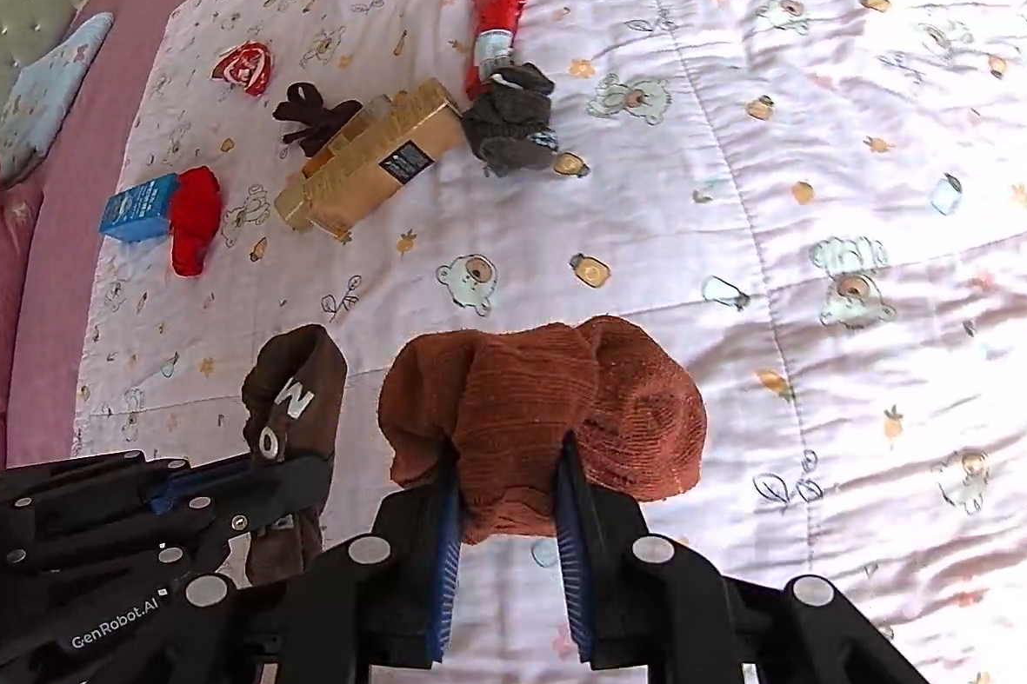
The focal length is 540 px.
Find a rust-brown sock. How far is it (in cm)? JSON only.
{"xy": [552, 411], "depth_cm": 11.1}
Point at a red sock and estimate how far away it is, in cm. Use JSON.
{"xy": [194, 218], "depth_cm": 41.1}
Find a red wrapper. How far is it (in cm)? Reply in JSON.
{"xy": [243, 67], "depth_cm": 47.9}
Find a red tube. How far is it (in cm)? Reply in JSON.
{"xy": [496, 27], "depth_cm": 35.2}
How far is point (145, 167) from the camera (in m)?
0.553
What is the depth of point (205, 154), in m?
0.485
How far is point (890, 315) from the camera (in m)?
0.223
